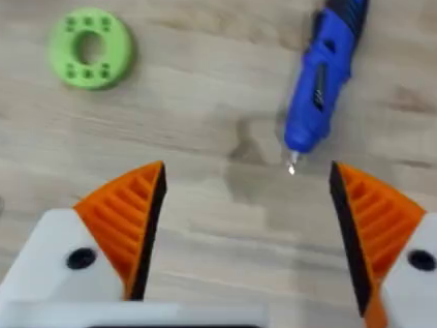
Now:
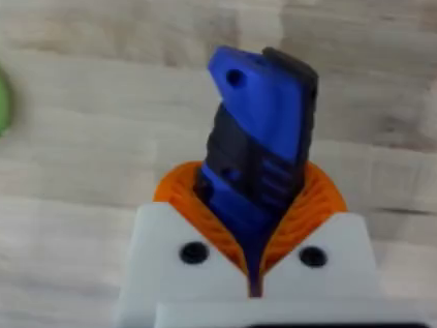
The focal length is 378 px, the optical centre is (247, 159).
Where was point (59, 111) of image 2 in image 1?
[167, 69]
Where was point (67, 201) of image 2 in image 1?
[156, 141]
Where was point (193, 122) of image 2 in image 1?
[263, 83]
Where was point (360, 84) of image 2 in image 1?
[380, 62]
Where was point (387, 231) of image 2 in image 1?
[403, 179]
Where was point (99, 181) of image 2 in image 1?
[185, 126]
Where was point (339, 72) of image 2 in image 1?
[366, 54]
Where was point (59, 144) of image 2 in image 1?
[161, 94]
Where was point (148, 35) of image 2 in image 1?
[240, 21]
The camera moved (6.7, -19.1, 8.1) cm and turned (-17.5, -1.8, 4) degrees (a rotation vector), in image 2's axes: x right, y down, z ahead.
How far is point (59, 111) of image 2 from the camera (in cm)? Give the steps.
In image 1: (167, 69)
Lens distortion: small
Without the rotation = (167, 69) rotated by (17.5, 1.8, -4) degrees = (159, -59)
Shift in y = -59 - 111 = -170 px
Pixels from centre = -59 - 159 = -218 px
Depth = (focal length * move down - pixels from centre * move ahead) / shift = (378 * (-19.1) - (-218) * 8.1) / (-170) = (-7219.8 - (-1765.8)) / (-170) = -5454 / (-170) = 32.1 cm
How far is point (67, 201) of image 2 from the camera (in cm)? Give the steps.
In image 1: (156, 141)
Lens distortion: small
Without the rotation = (156, 141) rotated by (17.5, 1.8, -4) degrees = (158, 27)
Shift in y = 27 - 201 = -174 px
Pixels from centre = 27 - 159 = -132 px
Depth = (focal length * move down - pixels from centre * move ahead) / shift = (378 * (-19.1) - (-132) * 8.1) / (-174) = (-7219.8 - (-1069.2)) / (-174) = -6150.6 / (-174) = 35.3 cm
